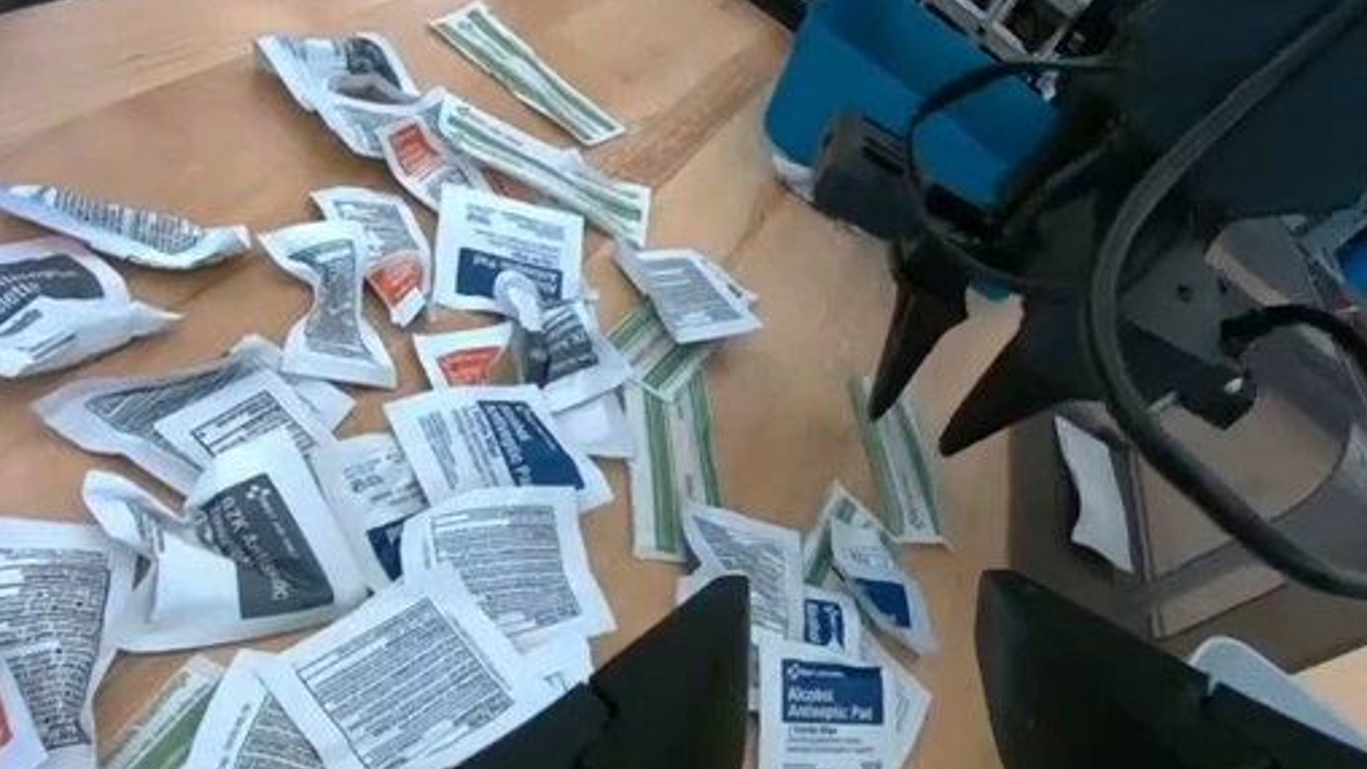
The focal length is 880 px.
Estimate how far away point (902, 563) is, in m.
0.327
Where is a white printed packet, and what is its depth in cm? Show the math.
Location: (254, 574)
Edges: (207, 469), (243, 637)
Apparent size = sqrt((243 - 207)**2 + (637 - 469)**2) = 172 px
Physical size ~ 4.2 cm
Distance from the camera = focal length * physical size / apparent size = 880 * 4.2 / 172 = 21.5 cm
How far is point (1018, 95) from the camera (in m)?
0.519
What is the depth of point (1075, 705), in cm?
7.8
